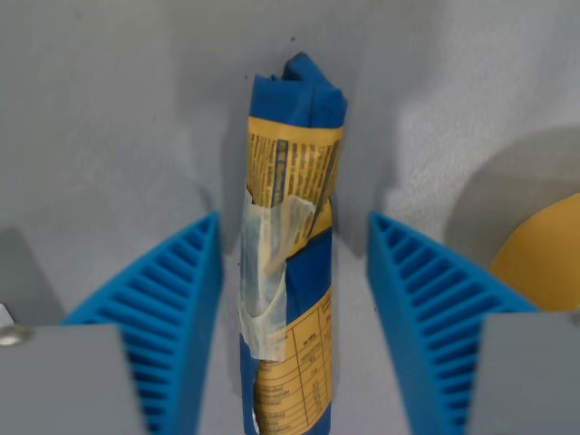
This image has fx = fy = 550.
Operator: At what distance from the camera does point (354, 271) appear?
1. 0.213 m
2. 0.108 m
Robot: 1
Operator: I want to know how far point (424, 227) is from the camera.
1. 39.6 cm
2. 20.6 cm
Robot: 2
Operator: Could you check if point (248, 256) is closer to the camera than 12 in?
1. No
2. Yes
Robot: 2
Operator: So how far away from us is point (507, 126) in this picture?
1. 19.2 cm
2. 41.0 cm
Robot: 1
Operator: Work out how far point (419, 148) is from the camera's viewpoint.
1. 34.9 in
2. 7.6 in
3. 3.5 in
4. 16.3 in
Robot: 2
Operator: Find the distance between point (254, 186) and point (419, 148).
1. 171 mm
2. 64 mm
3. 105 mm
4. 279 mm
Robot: 2
